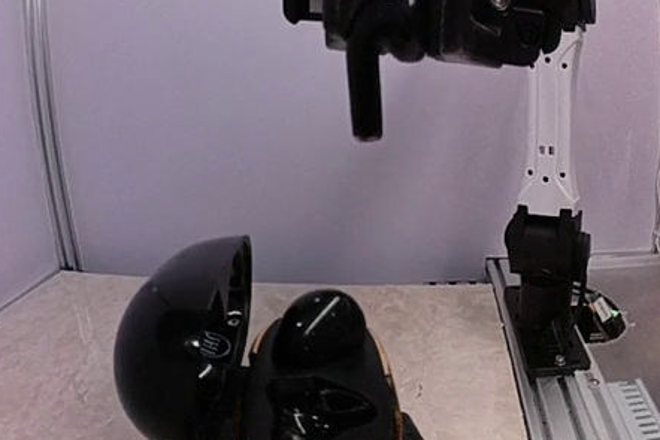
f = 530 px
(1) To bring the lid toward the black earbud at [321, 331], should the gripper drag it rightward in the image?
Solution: Yes.
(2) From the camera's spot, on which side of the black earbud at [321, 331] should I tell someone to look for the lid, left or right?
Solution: Left.
